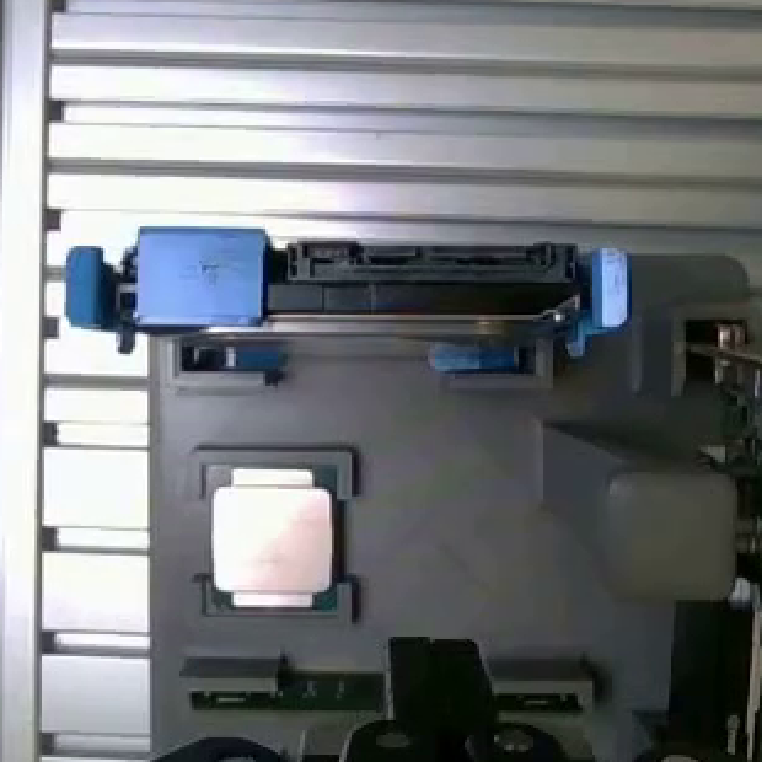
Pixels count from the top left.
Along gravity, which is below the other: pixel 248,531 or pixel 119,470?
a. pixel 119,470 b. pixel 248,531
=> a
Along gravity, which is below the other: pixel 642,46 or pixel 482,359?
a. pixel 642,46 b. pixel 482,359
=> a
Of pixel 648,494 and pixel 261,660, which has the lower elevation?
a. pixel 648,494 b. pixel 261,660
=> b
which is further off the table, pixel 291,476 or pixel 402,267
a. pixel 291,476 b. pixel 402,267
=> b
